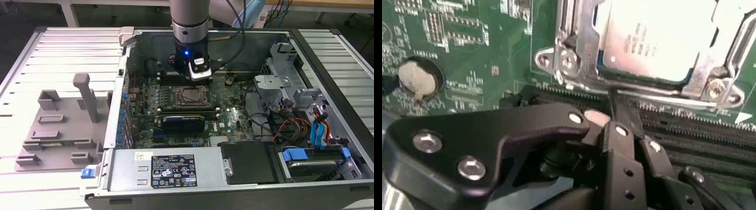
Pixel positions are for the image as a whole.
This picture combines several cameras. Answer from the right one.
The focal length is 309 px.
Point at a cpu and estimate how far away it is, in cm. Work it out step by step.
Pixel: (656, 27)
Endpoints: (610, 13), (711, 37)
Apparent size = sqrt((711 - 610)^2 + (37 - 13)^2) = 104 px
Actual size ≈ 4.4 cm
Depth = focal length * actual size / apparent size = 309 * 4.4 / 104 = 13.1 cm
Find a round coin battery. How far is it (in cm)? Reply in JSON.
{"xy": [418, 77], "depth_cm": 16.0}
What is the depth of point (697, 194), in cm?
11.0
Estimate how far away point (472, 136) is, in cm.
7.9
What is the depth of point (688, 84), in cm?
14.2
